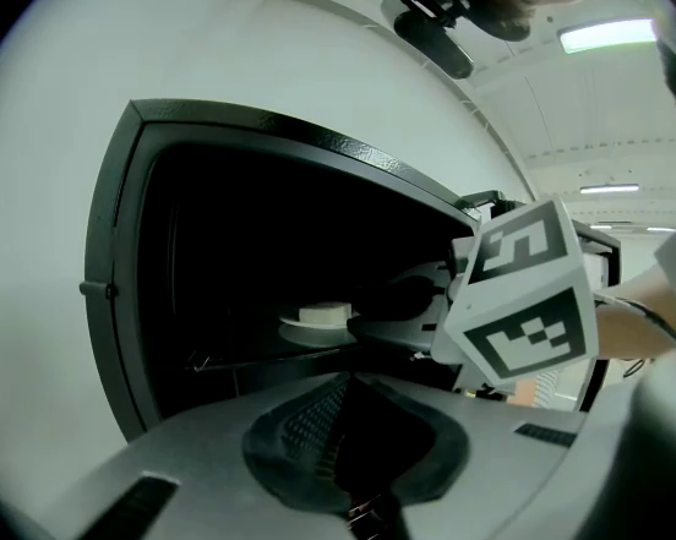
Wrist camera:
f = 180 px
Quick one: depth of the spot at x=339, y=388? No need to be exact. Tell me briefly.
The estimated depth of the spot at x=339, y=388 from the camera is 89 mm.
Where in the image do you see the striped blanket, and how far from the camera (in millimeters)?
I don't see a striped blanket.
